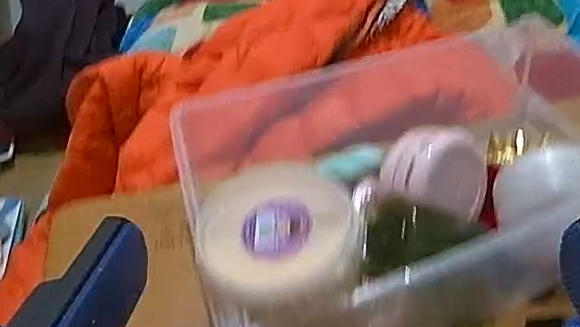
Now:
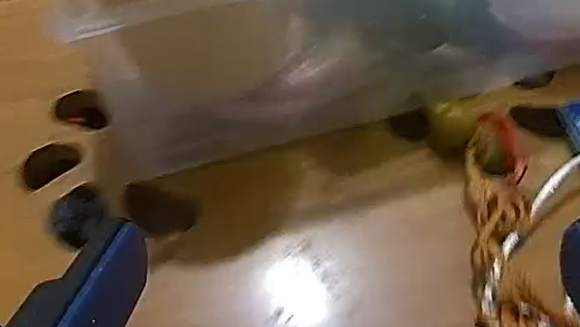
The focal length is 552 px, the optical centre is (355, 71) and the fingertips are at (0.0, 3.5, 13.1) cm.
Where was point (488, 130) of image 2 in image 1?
out of view
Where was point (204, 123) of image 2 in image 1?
out of view
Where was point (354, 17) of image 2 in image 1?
[411, 298]
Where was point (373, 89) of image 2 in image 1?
out of view
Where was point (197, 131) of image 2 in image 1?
out of view
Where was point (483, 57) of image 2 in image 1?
[503, 292]
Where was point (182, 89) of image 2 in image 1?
out of view
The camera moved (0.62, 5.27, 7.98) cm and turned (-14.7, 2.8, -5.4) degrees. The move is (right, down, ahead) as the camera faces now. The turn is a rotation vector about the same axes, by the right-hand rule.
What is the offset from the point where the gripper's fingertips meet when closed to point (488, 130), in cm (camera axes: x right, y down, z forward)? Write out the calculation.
Match in image 1: out of view, so can't triangulate
Depth by eye ≈ 18.3 cm
Right of the camera = (x − centre x) × depth / focal length = (488 − 355) × 18.3 / 552 = 4.4 cm
Down from the camera = (y − centre y) × depth / focal length = (130 − 71) × 18.3 / 552 = 2.0 cm
From the fingertips = (right, down, depth) − fingertips = (4.4, 2.0, 18.3) − (0.0, 3.5, 13.1) = (4.4, -1.5, 5.2) cm
Between the fingers? no
